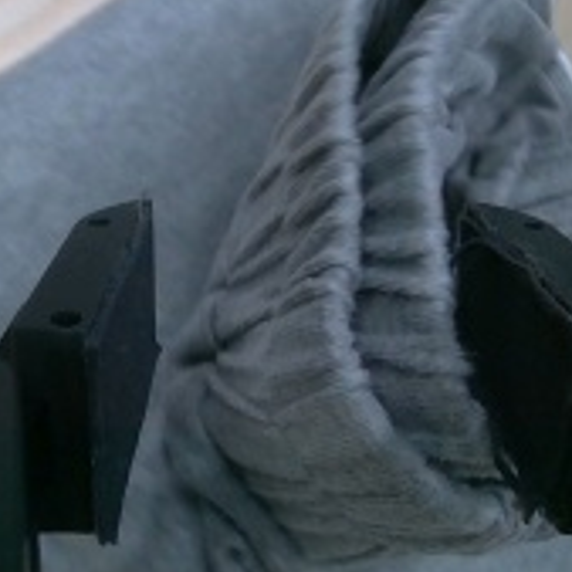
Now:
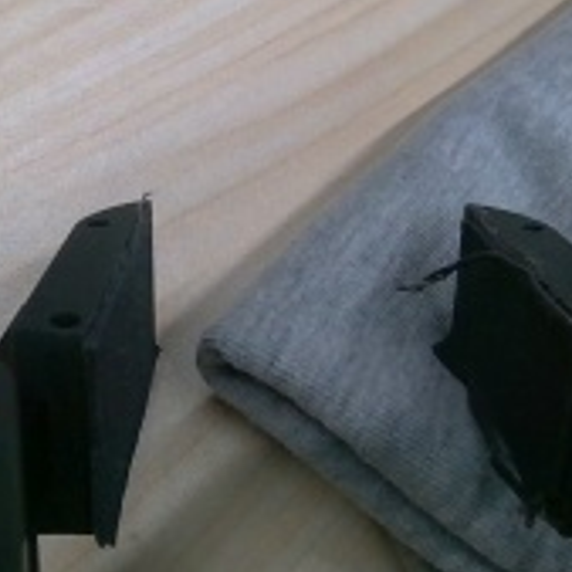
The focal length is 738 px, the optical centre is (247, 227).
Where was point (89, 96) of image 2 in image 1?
out of view
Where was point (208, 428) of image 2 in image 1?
out of view
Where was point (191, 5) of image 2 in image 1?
out of view
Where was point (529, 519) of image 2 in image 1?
on the gripper
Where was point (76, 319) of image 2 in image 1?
on the gripper
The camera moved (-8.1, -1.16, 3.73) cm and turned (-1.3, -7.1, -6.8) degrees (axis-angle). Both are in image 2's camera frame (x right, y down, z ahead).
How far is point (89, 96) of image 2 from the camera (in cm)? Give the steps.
In image 1: out of view, so can't triangulate
Depth ≈ 13.0 cm
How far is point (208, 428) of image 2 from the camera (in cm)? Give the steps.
In image 1: out of view, so can't triangulate
Depth ≈ 10.9 cm
